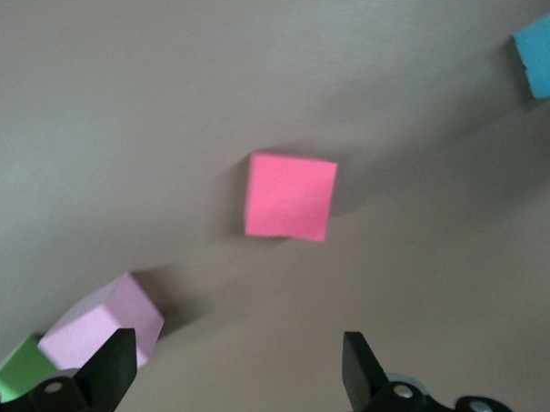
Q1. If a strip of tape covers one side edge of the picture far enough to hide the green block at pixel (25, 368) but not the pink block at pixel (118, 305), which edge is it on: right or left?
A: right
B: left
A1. B

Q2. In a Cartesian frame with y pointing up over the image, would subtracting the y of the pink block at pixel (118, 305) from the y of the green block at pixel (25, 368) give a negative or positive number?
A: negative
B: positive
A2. A

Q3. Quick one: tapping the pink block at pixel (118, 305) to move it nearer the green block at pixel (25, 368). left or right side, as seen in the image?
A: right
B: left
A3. A

